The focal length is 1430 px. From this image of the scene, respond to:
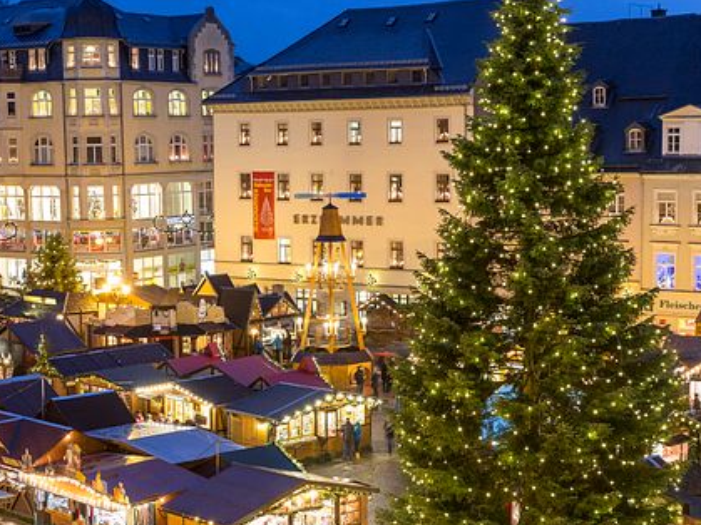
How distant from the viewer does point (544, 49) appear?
989 inches

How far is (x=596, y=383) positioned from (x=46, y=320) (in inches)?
1137

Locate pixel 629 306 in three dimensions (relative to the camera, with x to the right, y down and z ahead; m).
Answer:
(4.88, 0.78, 25.07)

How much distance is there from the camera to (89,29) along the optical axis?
7388cm

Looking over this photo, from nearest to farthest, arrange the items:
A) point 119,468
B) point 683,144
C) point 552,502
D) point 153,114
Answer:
1. point 552,502
2. point 119,468
3. point 683,144
4. point 153,114

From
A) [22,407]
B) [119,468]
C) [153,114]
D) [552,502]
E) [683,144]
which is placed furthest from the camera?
[153,114]

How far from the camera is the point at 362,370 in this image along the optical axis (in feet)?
157

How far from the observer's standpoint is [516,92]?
2506 centimetres

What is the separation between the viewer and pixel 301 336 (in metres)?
54.5

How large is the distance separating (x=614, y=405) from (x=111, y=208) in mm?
53616

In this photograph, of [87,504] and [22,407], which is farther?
[22,407]

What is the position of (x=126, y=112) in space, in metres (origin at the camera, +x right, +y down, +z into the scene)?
(-11.82, -7.89, 75.48)

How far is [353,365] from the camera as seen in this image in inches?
1866

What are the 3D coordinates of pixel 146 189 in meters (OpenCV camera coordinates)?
(-10.98, -3.91, 76.88)

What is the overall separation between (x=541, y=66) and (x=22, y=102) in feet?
181

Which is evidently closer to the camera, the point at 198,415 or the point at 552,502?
the point at 552,502

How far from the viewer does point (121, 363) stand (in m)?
44.6

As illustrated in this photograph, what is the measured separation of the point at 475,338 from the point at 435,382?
3.77 feet

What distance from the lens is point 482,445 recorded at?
998 inches

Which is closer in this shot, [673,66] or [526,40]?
[526,40]

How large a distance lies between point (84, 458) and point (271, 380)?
10646mm

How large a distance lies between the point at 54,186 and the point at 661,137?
33.7m

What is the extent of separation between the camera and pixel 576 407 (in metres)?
25.2
